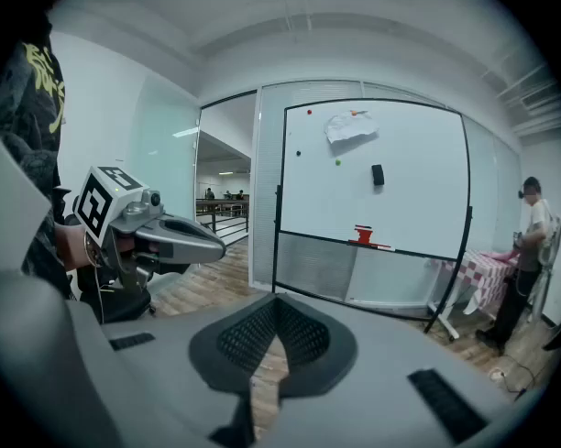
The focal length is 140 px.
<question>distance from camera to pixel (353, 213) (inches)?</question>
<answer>28.8 inches</answer>
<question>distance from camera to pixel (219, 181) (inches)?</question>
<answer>147.0 inches</answer>
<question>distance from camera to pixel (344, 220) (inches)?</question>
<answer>29.8 inches</answer>
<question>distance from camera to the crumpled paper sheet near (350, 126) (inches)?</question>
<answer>26.0 inches</answer>
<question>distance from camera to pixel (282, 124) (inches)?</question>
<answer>46.2 inches</answer>
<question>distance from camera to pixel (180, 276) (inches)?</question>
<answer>57.7 inches</answer>
